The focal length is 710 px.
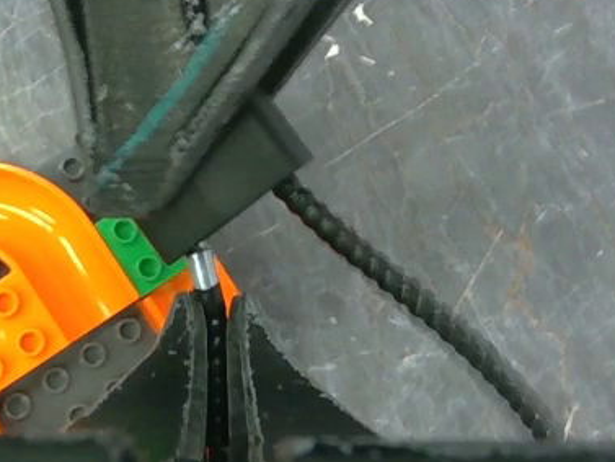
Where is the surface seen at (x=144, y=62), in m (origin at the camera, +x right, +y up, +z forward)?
(-0.027, 0.028, 0.113)

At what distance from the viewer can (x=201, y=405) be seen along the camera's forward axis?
3.47 inches

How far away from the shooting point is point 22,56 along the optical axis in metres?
0.272

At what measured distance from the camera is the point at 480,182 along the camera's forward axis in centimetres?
34.5

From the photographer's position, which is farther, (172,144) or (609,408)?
(609,408)

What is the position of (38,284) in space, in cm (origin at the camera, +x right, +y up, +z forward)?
(-9.4, -1.9, 23.7)

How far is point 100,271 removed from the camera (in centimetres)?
24.6

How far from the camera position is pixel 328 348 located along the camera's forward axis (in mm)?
304

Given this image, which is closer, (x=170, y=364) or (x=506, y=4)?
(x=170, y=364)

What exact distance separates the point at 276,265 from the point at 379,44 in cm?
11.7

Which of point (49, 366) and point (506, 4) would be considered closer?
point (49, 366)

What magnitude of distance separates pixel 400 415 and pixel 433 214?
0.300 ft

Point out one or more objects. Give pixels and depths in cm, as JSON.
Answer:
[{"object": "lock", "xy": [247, 172], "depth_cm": 12.4}]

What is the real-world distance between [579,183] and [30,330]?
0.895 feet

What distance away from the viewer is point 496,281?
1.117 feet

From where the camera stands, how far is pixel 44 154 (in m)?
0.270

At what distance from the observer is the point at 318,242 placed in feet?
1.014
